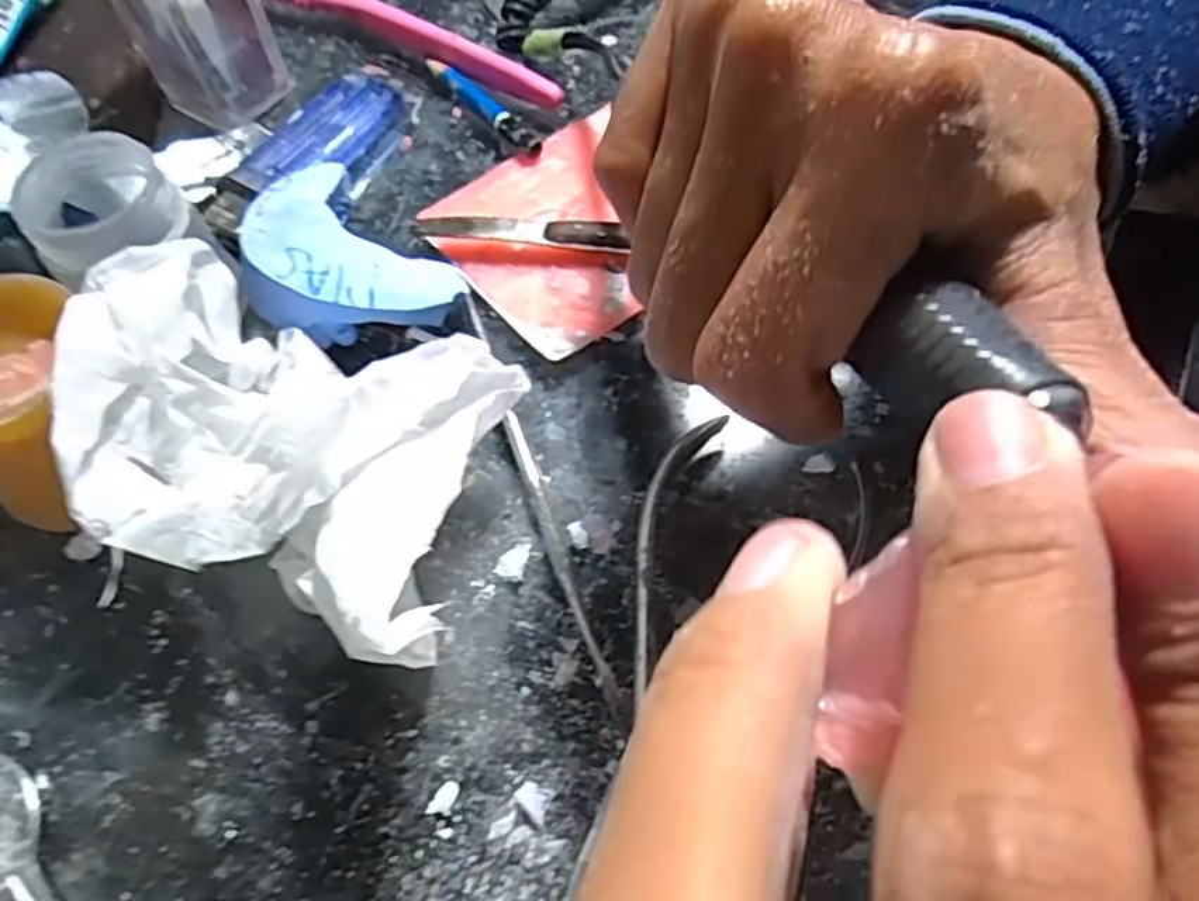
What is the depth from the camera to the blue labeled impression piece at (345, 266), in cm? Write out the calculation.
Opposite edges: (277, 180), (440, 326)
Actual size parallel to the image plane ≈ 6.4 cm
Size in pixels = sqrt((440 - 277)^2 + (326 - 180)^2) = 219 px
Focal length ≈ 810 px
Depth = focal length * actual size / size in pixels = 810 * 6.4 / 219 = 23.7 cm
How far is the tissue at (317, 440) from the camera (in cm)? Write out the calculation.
Opposite edges: (56, 344), (462, 491)
Actual size parallel to the image plane ≈ 10.4 cm
Size in pixels = sqrt((462 - 56)^2 + (491 - 344)^2) = 432 px
Depth = focal length * actual size / size in pixels = 810 * 10.4 / 432 = 19.5 cm
